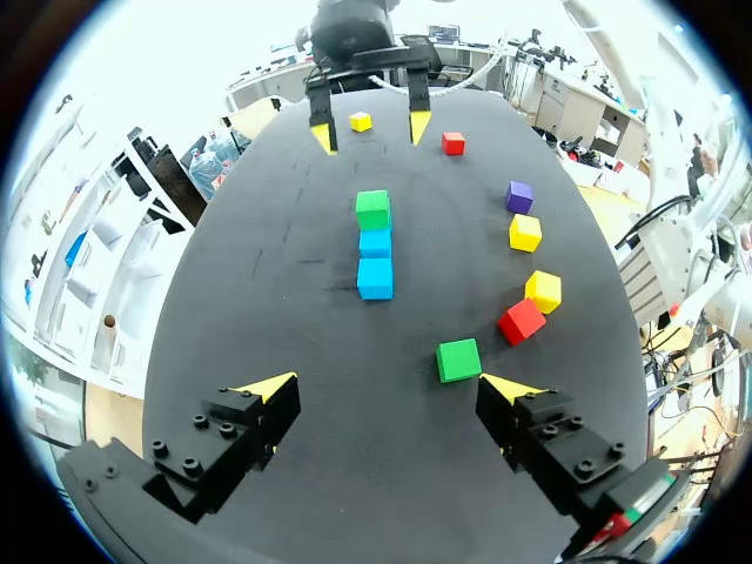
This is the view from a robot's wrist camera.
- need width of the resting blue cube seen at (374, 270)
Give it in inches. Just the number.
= 1.3
